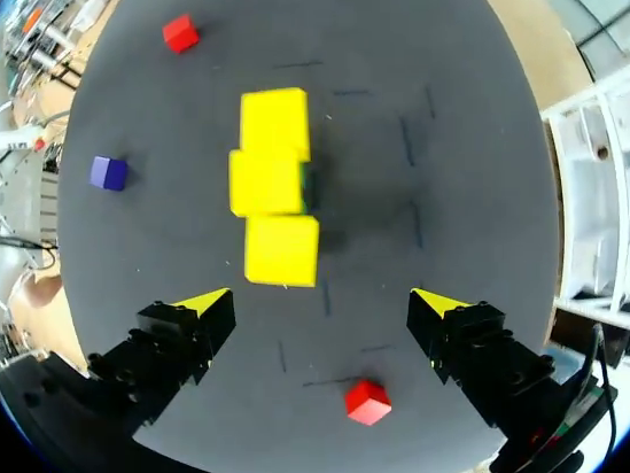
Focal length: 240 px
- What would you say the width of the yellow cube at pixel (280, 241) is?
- roughly 0.032 m
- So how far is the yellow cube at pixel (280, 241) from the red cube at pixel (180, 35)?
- roughly 0.252 m
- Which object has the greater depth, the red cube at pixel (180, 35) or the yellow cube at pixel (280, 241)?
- the red cube
